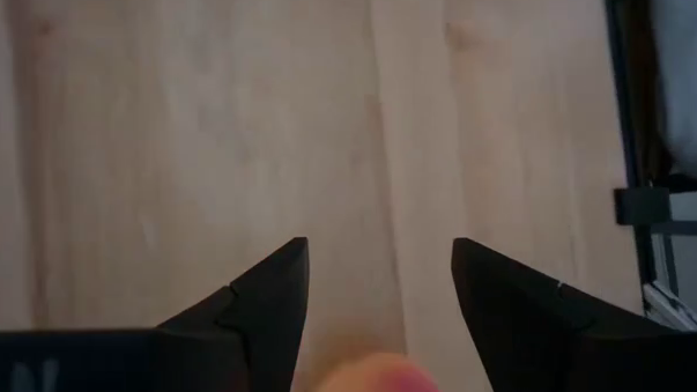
1. How far off is point (459, 260) from whoever took this picture? Answer in a sentence.
The estimated depth of point (459, 260) from the camera is 10.1 cm.
2. How far off is point (118, 209) from whoever took this picture? Answer in a sentence.
The estimated depth of point (118, 209) from the camera is 13.1 cm.
3. How far off is point (68, 47) from whoever took this picture? Answer in a sentence.
The estimated depth of point (68, 47) from the camera is 12.8 cm.
